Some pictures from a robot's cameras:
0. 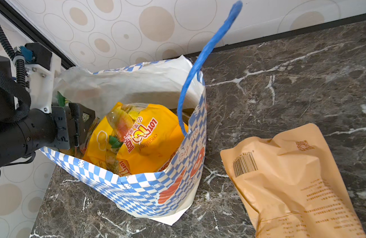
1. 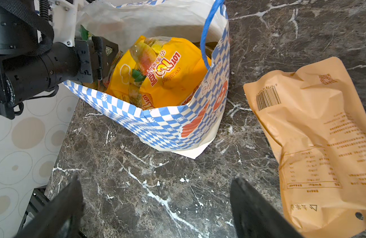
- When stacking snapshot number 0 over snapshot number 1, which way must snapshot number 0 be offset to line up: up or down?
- Up
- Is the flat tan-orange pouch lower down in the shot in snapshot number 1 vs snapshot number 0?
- No
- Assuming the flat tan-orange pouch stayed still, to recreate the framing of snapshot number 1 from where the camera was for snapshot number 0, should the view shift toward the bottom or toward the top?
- Toward the bottom
